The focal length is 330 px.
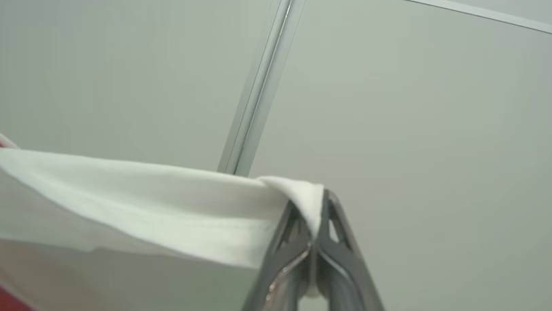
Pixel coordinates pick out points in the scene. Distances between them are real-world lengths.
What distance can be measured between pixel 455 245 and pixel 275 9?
64.6cm

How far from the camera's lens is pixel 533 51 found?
25.64 inches

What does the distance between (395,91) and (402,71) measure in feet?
0.15

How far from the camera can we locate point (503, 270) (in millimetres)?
614

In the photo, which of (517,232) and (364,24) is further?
(364,24)

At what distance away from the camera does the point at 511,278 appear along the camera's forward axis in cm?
60.9

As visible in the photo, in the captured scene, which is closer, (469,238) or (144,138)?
(469,238)

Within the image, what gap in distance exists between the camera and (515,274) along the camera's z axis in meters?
0.61

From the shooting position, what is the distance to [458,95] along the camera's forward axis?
0.67 metres

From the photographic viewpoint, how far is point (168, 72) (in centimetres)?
80.6

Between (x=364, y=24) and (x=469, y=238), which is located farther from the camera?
(x=364, y=24)

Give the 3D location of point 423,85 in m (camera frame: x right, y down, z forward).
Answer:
(0.316, -0.153, 0.691)

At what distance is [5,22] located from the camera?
2.891 ft

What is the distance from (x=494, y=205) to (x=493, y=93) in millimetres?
237

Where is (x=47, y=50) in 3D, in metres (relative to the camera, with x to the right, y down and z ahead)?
(-0.534, -0.246, 0.859)

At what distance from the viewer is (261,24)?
0.78 meters

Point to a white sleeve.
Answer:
(110,198)

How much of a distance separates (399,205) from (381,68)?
298mm
